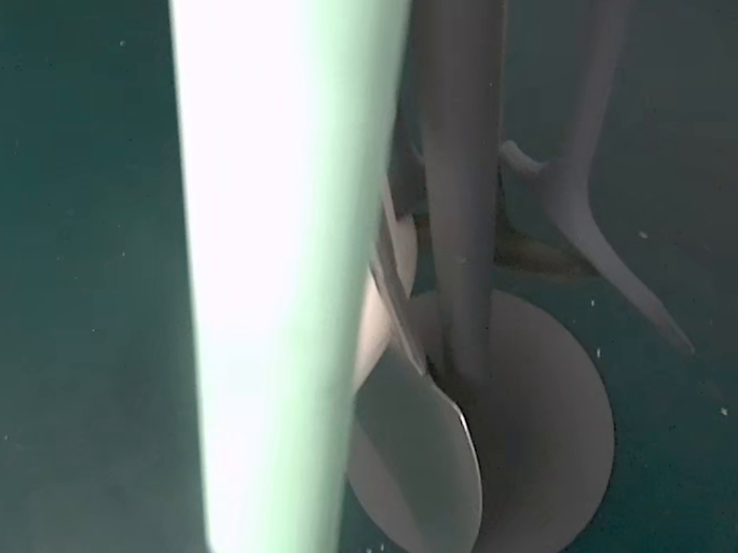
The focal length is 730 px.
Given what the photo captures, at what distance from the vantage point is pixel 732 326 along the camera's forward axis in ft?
1.380

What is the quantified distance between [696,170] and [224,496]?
0.453m

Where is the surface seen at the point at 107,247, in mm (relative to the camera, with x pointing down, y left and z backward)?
(-19, 181, -481)

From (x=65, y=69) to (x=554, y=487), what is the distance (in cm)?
45.4

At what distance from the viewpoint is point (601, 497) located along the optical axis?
388 mm

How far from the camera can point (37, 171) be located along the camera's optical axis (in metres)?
0.515

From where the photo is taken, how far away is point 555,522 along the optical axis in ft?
1.265

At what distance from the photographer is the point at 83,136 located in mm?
525

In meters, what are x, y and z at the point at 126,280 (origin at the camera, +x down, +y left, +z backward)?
(0.002, 0.162, -0.468)

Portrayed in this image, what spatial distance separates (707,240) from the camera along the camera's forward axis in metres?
0.441

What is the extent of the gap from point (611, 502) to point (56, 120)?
1.455 feet

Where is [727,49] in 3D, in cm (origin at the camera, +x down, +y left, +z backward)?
(-13.7, -22.3, -49.4)

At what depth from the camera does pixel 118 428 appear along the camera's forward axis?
0.428m

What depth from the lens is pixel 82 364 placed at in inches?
17.60

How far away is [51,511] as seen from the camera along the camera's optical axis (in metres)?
0.411
